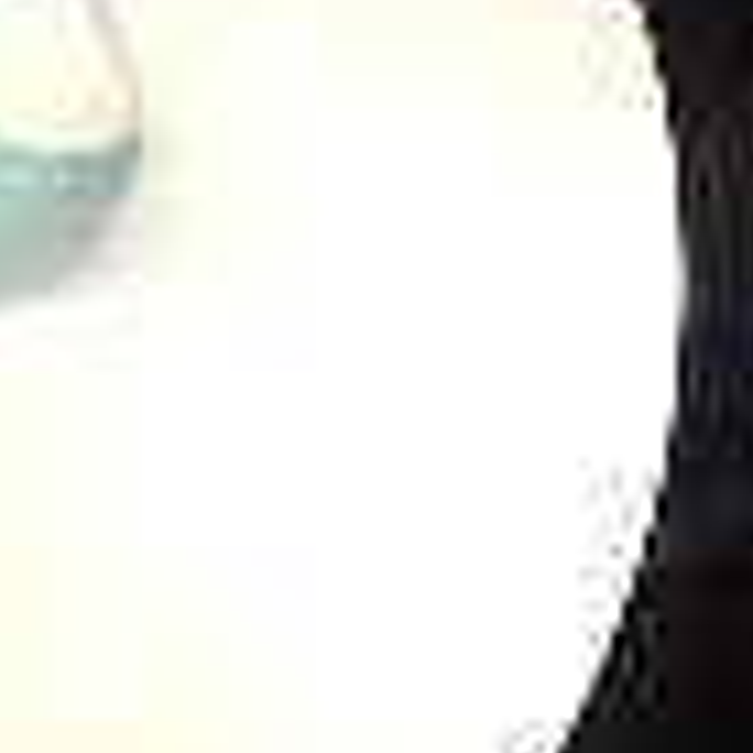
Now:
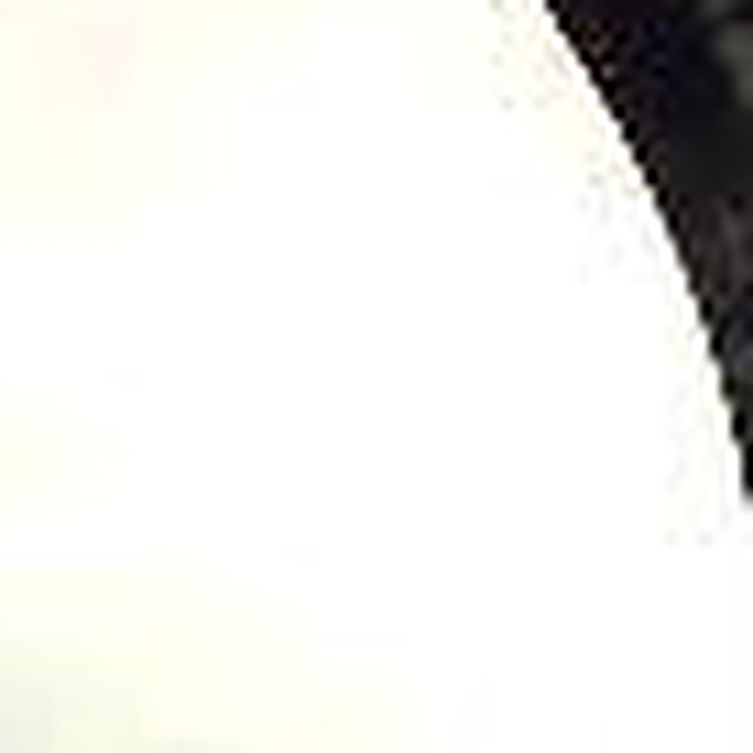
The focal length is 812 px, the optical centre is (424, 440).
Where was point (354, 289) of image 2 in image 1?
[405, 26]
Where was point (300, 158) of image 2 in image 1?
out of view
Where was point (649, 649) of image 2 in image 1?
[581, 302]
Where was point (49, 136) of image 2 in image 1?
out of view
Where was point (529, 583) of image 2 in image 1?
[500, 231]
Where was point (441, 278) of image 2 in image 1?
[465, 31]
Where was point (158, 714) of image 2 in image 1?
[261, 240]
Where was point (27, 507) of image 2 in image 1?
[199, 110]
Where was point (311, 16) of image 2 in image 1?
out of view
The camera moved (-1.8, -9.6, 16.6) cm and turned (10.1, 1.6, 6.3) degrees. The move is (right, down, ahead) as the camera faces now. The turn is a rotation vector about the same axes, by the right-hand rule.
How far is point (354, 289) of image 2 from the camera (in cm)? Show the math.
Match in image 1: (405, 26)
Lens distortion: too large to triangulate
Estimated depth ≈ 30.1 cm
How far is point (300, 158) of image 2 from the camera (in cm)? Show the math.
Match in image 1: out of view, so can't triangulate
Estimated depth ≈ 30.3 cm
